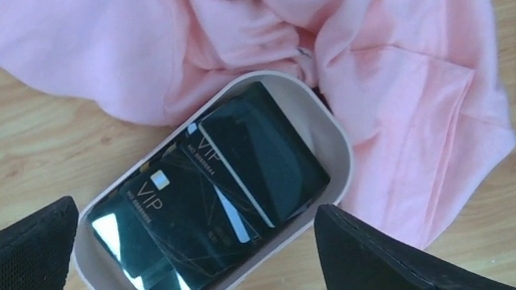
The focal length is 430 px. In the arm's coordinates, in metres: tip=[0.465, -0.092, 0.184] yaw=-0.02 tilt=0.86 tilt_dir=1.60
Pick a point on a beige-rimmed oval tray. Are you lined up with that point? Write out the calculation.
Beige-rimmed oval tray: at (106, 285)
Spot straight below the gripper: (211, 175)
Error right in the image ≈ -0.070 m
Error up in the image ≈ -0.075 m
Image right, in the arm's axes = (cos(yaw), sin(yaw)) = (cos(-0.02), sin(-0.02)) = (1.000, -0.020)
Image up, in the arm's axes = (-sin(yaw), cos(yaw)) = (0.020, 1.000)
Move = error right × image right + error up × image up = -0.070 × (1.000, -0.020) + (-0.075) × (0.020, 1.000) = (-0.072, -0.074) m
Target = tip + move = (0.465, -0.092) + (-0.072, -0.074) = (0.393, -0.166) m
Length of the move = √((-0.072)² + (-0.074)²) = 0.103 m
Lined up (within 0.02 m)? 0.103 ≥ 0.02, so no
